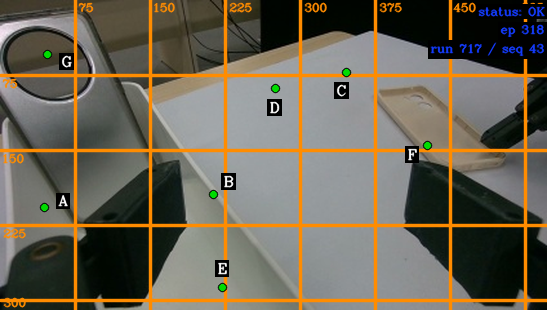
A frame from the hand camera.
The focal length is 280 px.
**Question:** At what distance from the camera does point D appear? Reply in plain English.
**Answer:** From the look of it, point D is 43.7 cm from the camera.

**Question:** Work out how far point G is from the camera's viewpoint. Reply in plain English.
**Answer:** From the look of it, point G is 130.2 cm from the camera.

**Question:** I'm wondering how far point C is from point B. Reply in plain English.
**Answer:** The 3D distance between point B and point C comes to 39.8 cm.

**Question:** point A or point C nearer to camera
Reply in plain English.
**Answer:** Of point A and point C, the camera is closer to point A.

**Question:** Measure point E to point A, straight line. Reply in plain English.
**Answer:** The distance of point E from point A is about 13.6 cm.

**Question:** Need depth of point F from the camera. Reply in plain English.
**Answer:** From the viewpoint of this photo, point F is 33.1 cm away.

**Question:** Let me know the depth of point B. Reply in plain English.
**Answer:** From where the picture was taken, point B is about 15.1 cm away.

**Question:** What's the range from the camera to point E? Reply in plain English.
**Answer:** Relative to the camera, point E sits at a depth of 20.5 cm.

